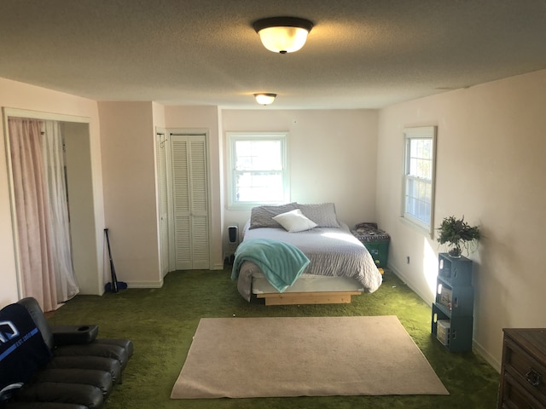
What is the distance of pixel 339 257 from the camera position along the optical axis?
498cm

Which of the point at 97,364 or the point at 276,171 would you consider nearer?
the point at 97,364

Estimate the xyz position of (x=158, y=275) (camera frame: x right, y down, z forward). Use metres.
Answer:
(-1.49, 0.92, 5.76)

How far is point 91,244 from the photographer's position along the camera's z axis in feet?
17.6

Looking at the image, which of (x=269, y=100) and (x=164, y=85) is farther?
(x=269, y=100)

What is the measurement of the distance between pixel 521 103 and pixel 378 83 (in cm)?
111

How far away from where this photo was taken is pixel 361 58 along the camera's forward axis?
2.68 meters

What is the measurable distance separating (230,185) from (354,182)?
198 centimetres

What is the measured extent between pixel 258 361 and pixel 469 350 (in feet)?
6.19

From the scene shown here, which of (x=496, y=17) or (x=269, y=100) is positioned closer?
(x=496, y=17)

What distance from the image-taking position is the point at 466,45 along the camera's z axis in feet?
7.59

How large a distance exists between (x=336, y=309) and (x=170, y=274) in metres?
2.53

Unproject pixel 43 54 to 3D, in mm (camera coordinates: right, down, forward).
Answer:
(-1321, -863, 2564)

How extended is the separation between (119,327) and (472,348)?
339 cm

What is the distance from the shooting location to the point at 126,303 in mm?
5195

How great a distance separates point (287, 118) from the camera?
275 inches

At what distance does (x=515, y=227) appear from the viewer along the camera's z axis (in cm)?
343

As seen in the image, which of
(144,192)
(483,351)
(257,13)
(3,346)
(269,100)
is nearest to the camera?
(257,13)

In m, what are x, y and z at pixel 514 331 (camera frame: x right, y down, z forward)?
(1.46, 0.77, 2.69)

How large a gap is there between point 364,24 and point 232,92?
8.97ft

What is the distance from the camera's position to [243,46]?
2.32 m

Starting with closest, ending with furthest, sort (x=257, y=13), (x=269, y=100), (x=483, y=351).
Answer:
(x=257, y=13) → (x=483, y=351) → (x=269, y=100)

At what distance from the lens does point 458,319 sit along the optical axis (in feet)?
12.9
